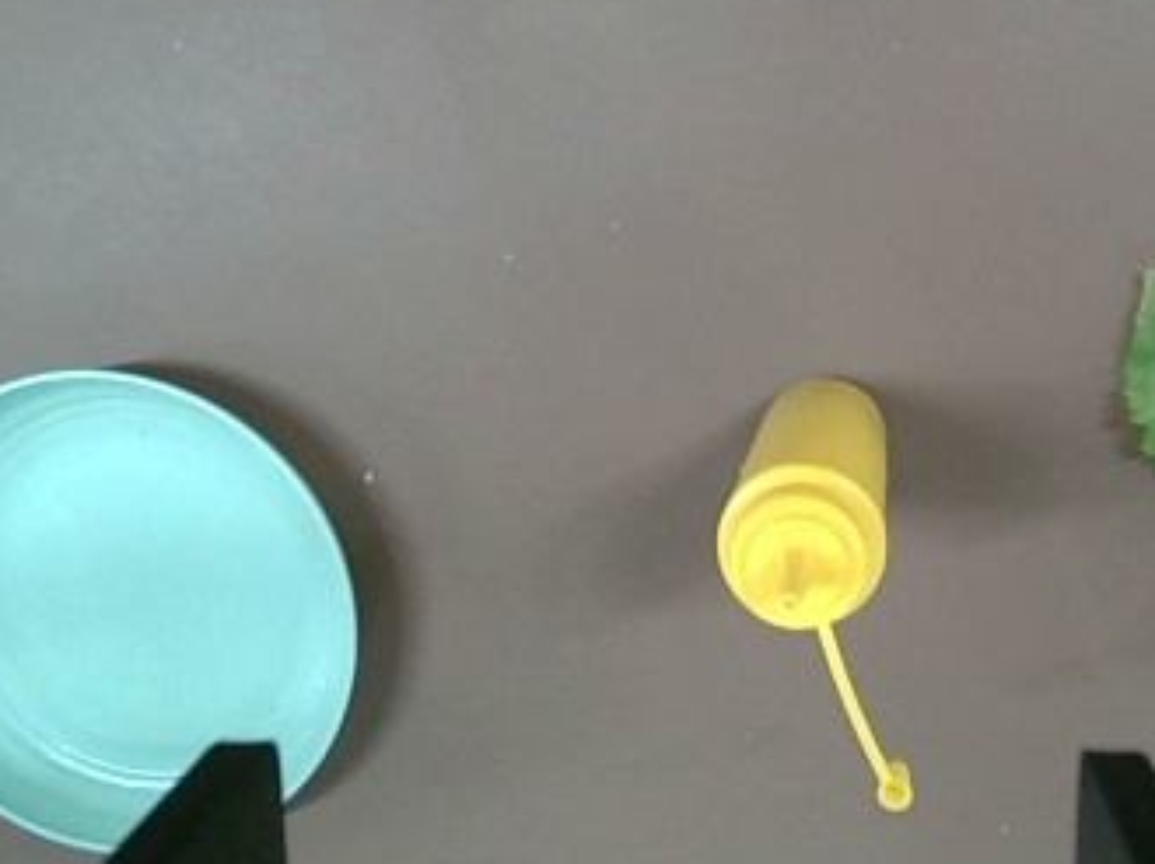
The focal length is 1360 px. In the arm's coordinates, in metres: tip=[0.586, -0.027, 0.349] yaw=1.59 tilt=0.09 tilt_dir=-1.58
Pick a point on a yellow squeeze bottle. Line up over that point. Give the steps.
Yellow squeeze bottle: at (799, 529)
Going straight down, the gripper lands at: (831, 342)
Offset right in the picture ≈ -0.002 m
Offset up in the picture ≈ -0.029 m
Picture right, in the arm's axes = (cos(yaw), sin(yaw)) = (cos(1.59), sin(1.59)) = (-0.019, 1.000)
Picture up, in the arm's axes = (-sin(yaw), cos(yaw)) = (-1.000, -0.019)
Move = offset right × picture right + offset up × picture up = -0.002 × (-0.019, 1.000) + (-0.029) × (-1.000, -0.019) = (0.029, -0.001) m
Target = tip + move = (0.586, -0.027) + (0.029, -0.001) = (0.615, -0.028) m
Length of the move = √(0.029² + (-0.001)²) = 0.029 m
Already lined up (within 0.02 m)? 0.029 ≥ 0.02, so no
